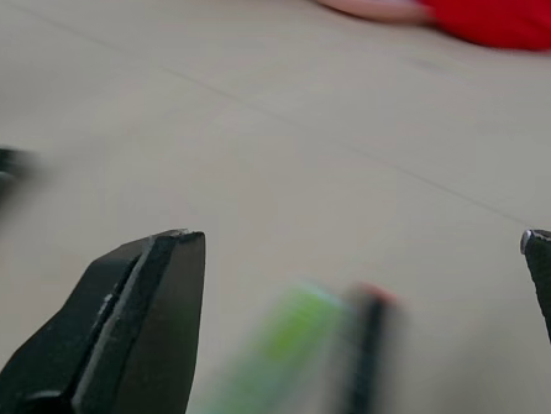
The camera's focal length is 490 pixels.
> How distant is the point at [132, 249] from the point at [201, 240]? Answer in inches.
0.8 in
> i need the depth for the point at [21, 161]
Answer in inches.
10.5 in
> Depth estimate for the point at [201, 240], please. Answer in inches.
3.9 in
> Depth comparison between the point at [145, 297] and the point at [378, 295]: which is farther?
The point at [378, 295]
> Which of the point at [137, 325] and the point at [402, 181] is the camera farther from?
The point at [402, 181]
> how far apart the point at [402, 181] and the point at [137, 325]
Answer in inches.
9.0 in
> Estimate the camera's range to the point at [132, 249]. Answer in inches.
3.1 in
